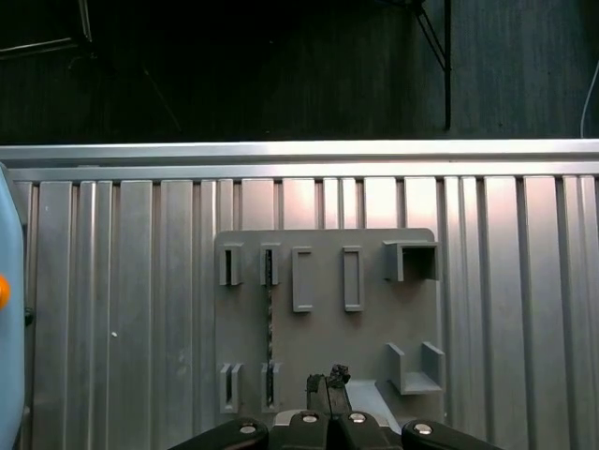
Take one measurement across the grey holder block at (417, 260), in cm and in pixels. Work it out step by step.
True span ~ 4.4 cm
Edge pixels: (386, 262), (437, 260)
Apparent span = sqrt((437 - 386)**2 + (262 - 260)**2) = 51 px
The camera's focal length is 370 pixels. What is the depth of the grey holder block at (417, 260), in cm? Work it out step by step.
Distance from the camera = focal length * true span / apparent span = 370 * 4.4 / 51 = 31.9 cm
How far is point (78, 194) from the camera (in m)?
0.364
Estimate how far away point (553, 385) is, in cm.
35.2
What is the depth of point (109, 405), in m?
0.348
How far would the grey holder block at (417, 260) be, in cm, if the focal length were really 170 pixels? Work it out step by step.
Distance from the camera = focal length * true span / apparent span = 170 * 4.4 / 51 = 14.7 cm
